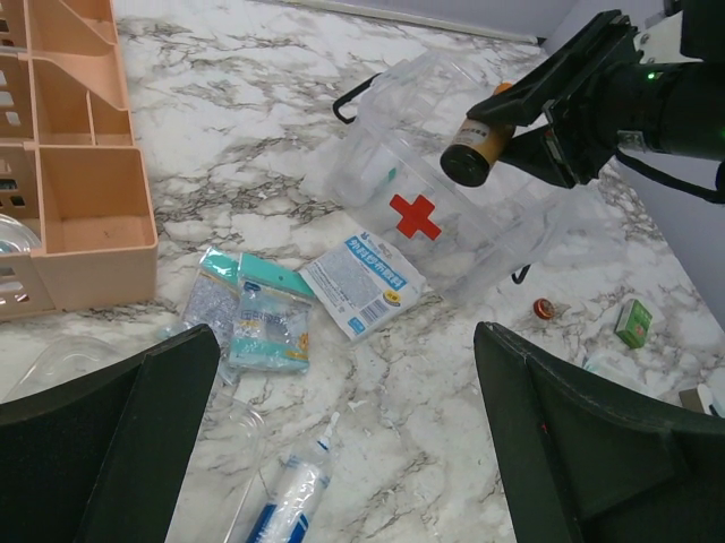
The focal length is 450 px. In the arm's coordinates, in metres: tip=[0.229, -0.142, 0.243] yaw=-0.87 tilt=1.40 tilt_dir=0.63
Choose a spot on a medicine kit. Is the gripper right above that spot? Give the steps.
Medicine kit: at (454, 214)
Where the gripper would land: (242, 441)
Gap right in the picture ≈ 0.150 m
Gap up in the picture ≈ 0.189 m
Picture right, in the arm's axes = (cos(yaw), sin(yaw)) = (cos(-0.87), sin(-0.87)) = (0.645, -0.764)
Picture up, in the arm's axes = (-sin(yaw), cos(yaw)) = (0.764, 0.645)
Move = gap right × picture right + gap up × picture up = 0.150 × (0.645, -0.764) + 0.189 × (0.764, 0.645) = (0.241, 0.007) m
Goal = tip + move = (0.229, -0.142) + (0.241, 0.007) = (0.470, -0.135) m
Length of the move = √(0.241² + 0.007²) = 0.241 m
Lined up (within 0.02 m)? 0.241 ≥ 0.02, so no
